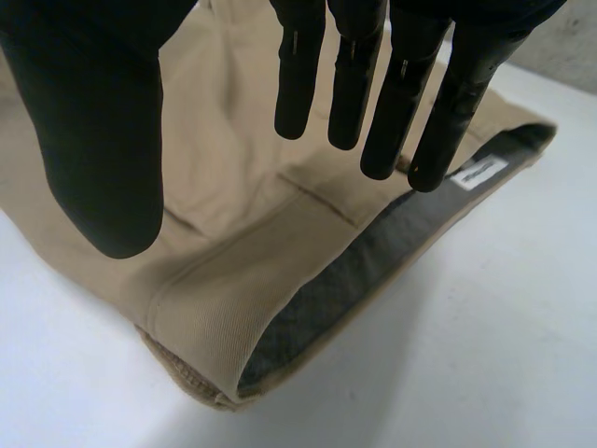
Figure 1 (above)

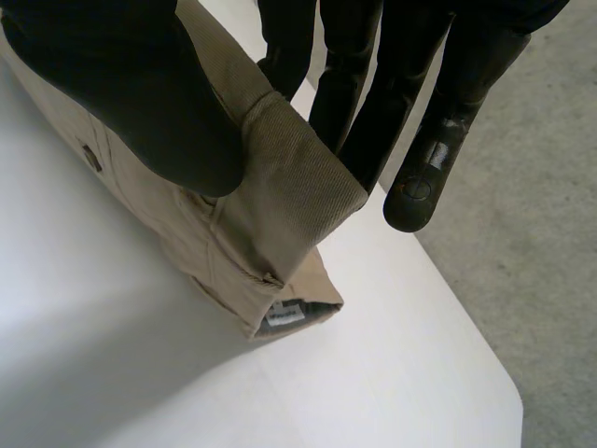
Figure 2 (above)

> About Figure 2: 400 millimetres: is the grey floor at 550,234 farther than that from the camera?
Yes
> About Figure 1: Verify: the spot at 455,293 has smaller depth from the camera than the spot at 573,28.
Yes
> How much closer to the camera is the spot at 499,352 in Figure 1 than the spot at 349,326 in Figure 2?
282 millimetres
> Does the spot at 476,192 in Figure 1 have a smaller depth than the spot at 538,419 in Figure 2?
Yes
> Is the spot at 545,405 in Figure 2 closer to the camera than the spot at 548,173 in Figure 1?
No
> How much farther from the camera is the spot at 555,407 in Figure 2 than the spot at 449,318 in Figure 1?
509 millimetres
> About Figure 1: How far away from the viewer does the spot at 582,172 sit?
Around 333 millimetres
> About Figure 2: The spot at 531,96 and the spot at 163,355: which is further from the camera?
The spot at 531,96
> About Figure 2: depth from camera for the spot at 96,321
Around 257 millimetres
